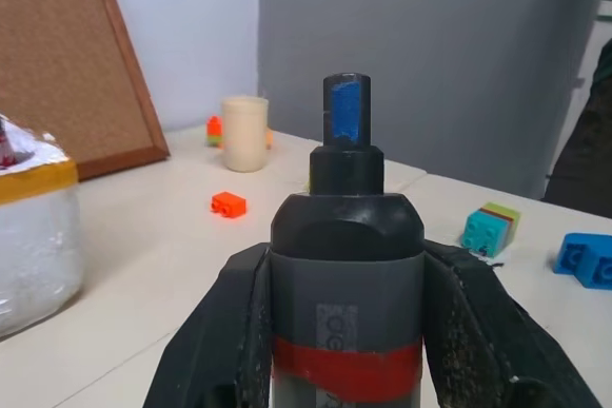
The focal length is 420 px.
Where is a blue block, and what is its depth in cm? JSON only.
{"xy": [485, 233], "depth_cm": 35.9}
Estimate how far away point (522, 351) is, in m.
0.062
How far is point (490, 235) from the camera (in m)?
0.359
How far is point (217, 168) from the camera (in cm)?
56.0
